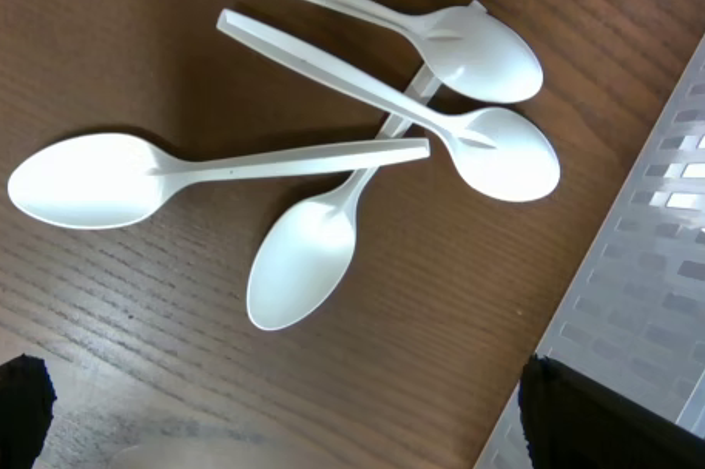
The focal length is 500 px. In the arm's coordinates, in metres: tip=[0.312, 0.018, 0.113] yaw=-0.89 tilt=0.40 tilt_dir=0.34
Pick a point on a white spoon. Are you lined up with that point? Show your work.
White spoon: at (96, 182)
Where the gripper would land: (236, 262)
Gap right in the picture ~ -0.056 m
Gap up in the picture ~ 0.035 m
Picture right, in the arm's axes = (cos(yaw), sin(yaw)) = (cos(-0.89), sin(-0.89)) = (0.629, -0.777)
Picture up, in the arm's axes = (-sin(yaw), cos(yaw)) = (0.777, 0.629)
Move = gap right * picture right + gap up * picture up = -0.056 * (0.629, -0.777) + 0.035 * (0.777, 0.629) = (-0.008, 0.066) m
New position = tip + move = (0.312, 0.018) + (-0.008, 0.066) = (0.304, 0.084) m
Distance to move = sqrt((-0.008)**2 + 0.066**2) = 0.066 m
Lined up (within 0.02 m)? 0.066 >= 0.02, so no
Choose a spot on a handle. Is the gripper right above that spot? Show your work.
Handle: at (340, 158)
Where the gripper would land: (236, 262)
Gap right in the picture ~ 0.042 m
Gap up in the picture ~ 0.046 m
Picture right, in the arm's axes = (cos(yaw), sin(yaw)) = (cos(-0.89), sin(-0.89)) = (0.629, -0.777)
Picture up, in the arm's axes = (-sin(yaw), cos(yaw)) = (0.777, 0.629)
Move = gap right * picture right + gap up * picture up = 0.042 * (0.629, -0.777) + 0.046 * (0.777, 0.629) = (0.062, -0.004) m
New position = tip + move = (0.312, 0.018) + (0.062, -0.004) = (0.374, 0.014) m
Distance to move = sqrt(0.062**2 + (-0.004)**2) = 0.062 m
Lined up (within 0.02 m)? 0.062 >= 0.02, so no
